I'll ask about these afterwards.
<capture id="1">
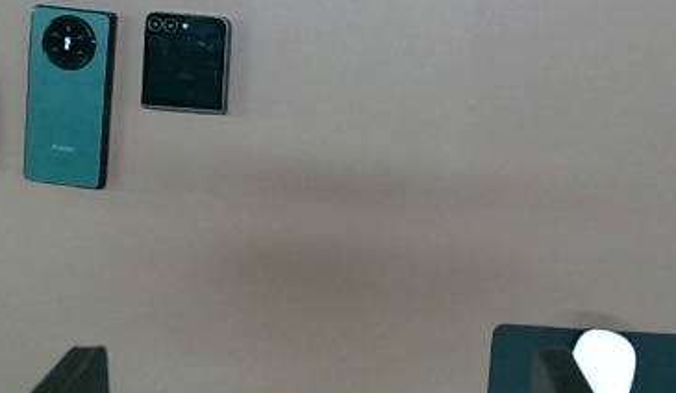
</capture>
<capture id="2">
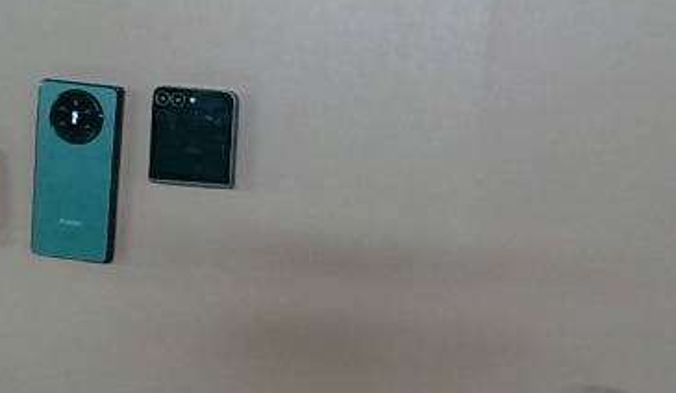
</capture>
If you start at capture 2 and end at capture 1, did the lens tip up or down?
down
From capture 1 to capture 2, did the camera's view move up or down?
up
